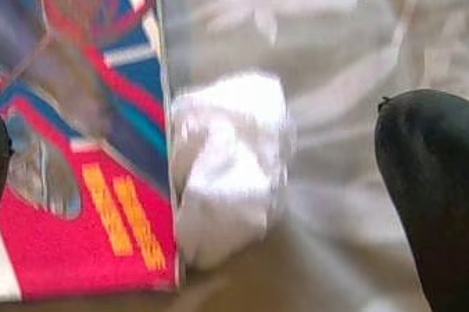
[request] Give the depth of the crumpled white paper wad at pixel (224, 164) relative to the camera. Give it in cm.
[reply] About 15.7 centimetres
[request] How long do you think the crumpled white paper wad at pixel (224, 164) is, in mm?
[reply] About 52 millimetres
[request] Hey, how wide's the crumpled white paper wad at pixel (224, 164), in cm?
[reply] About 3.2 centimetres
